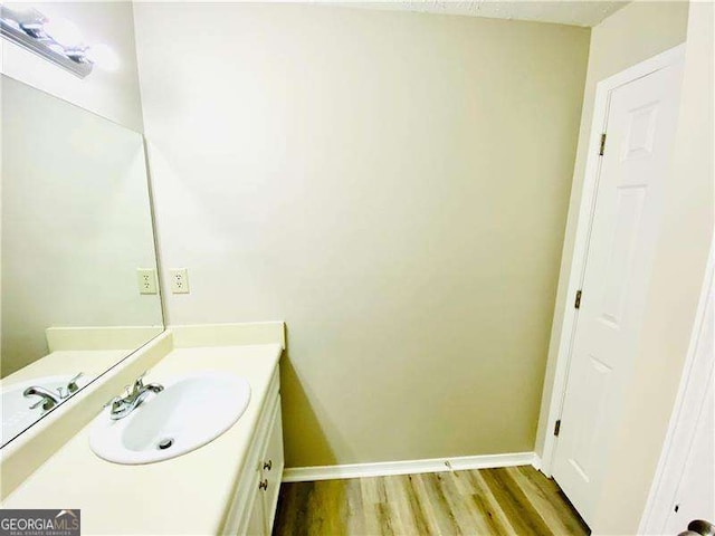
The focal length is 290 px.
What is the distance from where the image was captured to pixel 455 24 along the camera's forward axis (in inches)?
51.8

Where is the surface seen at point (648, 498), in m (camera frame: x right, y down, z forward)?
(0.72, 0.57, 0.73)

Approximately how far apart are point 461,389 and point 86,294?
177cm

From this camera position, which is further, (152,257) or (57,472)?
(152,257)

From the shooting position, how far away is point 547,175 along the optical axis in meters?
1.48

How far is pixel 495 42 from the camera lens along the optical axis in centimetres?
134

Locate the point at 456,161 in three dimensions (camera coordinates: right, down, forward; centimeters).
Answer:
(48, -52, 142)

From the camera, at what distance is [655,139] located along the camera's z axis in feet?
3.69

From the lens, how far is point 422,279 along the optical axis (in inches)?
59.8

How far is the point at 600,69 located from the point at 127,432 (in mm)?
2366

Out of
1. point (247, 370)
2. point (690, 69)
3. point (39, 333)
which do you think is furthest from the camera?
point (247, 370)

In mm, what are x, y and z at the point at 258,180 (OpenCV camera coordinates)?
(-456, -405, 1354)

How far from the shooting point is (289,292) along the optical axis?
1463 millimetres

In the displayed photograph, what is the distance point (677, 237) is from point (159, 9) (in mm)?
1913

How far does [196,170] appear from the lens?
1.32 meters

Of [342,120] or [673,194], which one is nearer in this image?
[673,194]

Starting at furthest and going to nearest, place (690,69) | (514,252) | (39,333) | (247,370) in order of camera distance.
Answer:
(514,252) → (247,370) → (39,333) → (690,69)

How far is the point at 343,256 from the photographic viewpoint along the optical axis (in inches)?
57.2

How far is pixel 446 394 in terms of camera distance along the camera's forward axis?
1657 mm

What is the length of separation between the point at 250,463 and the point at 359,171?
1228mm

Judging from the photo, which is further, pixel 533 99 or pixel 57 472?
pixel 533 99

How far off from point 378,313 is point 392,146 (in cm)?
82

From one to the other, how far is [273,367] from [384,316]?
599 millimetres
